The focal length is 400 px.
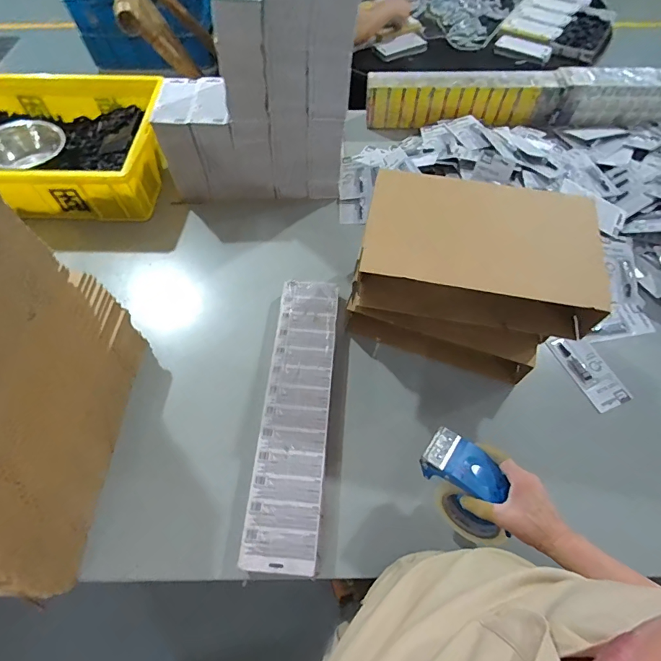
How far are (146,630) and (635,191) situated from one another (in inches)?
76.05

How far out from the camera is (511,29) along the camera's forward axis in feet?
3.974

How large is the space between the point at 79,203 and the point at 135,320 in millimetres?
329

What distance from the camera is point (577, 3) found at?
128.5cm

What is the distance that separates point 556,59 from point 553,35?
6.5 cm

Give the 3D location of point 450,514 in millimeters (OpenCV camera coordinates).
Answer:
(178, 273, 597)

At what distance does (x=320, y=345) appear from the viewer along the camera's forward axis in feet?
2.421

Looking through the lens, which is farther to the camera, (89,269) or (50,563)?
(89,269)

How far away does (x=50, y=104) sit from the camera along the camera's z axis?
1034 millimetres

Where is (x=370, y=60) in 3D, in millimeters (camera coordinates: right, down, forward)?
(125, -845, 1258)

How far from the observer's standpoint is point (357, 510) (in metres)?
0.650

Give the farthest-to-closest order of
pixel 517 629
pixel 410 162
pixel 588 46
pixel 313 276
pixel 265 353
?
pixel 588 46 → pixel 410 162 → pixel 313 276 → pixel 265 353 → pixel 517 629

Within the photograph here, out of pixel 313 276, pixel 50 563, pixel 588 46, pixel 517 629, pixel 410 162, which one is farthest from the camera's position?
pixel 588 46

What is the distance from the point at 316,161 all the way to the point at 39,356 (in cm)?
64.3

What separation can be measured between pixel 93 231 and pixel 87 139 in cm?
27.2

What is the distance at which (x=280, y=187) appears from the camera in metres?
0.936

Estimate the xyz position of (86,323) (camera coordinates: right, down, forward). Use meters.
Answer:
(-0.393, -0.011, 0.650)

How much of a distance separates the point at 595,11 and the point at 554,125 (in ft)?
1.941

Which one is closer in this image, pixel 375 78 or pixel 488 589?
pixel 488 589

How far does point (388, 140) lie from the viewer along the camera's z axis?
1.067m

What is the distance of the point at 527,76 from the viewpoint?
99.7 centimetres

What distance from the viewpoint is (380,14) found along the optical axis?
1173 millimetres

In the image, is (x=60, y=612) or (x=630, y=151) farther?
(x=60, y=612)
